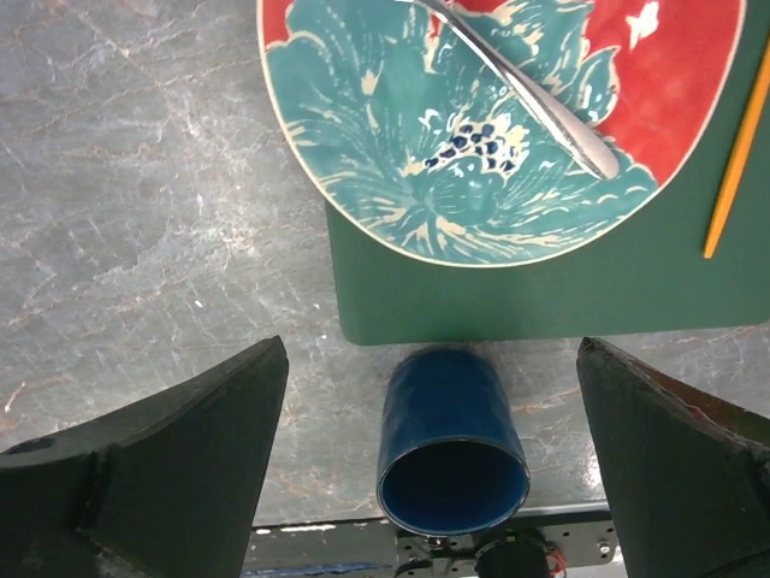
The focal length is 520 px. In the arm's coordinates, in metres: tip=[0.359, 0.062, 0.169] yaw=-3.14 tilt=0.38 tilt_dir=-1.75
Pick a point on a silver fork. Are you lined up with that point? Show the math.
Silver fork: at (575, 137)
Going straight down, the gripper lands at: (413, 189)
Offset right in the image ≈ 0.082 m
Offset up in the image ≈ 0.028 m
Image right, in the arm's axes = (cos(yaw), sin(yaw)) = (cos(-3.14), sin(-3.14)) = (-1.000, -0.002)
Image up, in the arm's axes = (-sin(yaw), cos(yaw)) = (0.002, -1.000)
Move = offset right × image right + offset up × image up = 0.082 × (-1.000, -0.002) + 0.028 × (0.002, -1.000) = (-0.082, -0.028) m
New position = tip + move = (0.359, 0.062) + (-0.082, -0.028) = (0.277, 0.034) m
Length of the move = √((-0.082)² + (-0.028)²) = 0.087 m
Lined up (within 0.02 m)? 0.087 ≥ 0.02, so no
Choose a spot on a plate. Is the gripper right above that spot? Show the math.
Plate: at (430, 159)
Going straight down, the gripper lands at: (413, 189)
Offset right in the image ≈ 0.009 m
Offset up in the image ≈ 0.016 m
Image right, in the arm's axes = (cos(yaw), sin(yaw)) = (cos(-3.14), sin(-3.14)) = (-1.000, -0.002)
Image up, in the arm's axes = (-sin(yaw), cos(yaw)) = (0.002, -1.000)
Move = offset right × image right + offset up × image up = 0.009 × (-1.000, -0.002) + 0.016 × (0.002, -1.000) = (-0.009, -0.016) m
New position = tip + move = (0.359, 0.062) + (-0.009, -0.016) = (0.350, 0.046) m
Length of the move = √((-0.009)² + (-0.016)²) = 0.018 m
Lined up (within 0.02 m)? 0.018 < 0.02, so yes
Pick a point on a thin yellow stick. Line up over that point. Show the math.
Thin yellow stick: at (763, 84)
Going straight down, the gripper lands at: (413, 189)
Offset right in the image ≈ 0.186 m
Offset up in the image ≈ 0.051 m
Image right, in the arm's axes = (cos(yaw), sin(yaw)) = (cos(-3.14), sin(-3.14)) = (-1.000, -0.002)
Image up, in the arm's axes = (-sin(yaw), cos(yaw)) = (0.002, -1.000)
Move = offset right × image right + offset up × image up = 0.186 × (-1.000, -0.002) + 0.051 × (0.002, -1.000) = (-0.186, -0.051) m
New position = tip + move = (0.359, 0.062) + (-0.186, -0.051) = (0.173, 0.011) m
Length of the move = √((-0.186)² + (-0.051)²) = 0.193 m
Lined up before moving (within 0.02 m)? 0.193 ≥ 0.02, so no
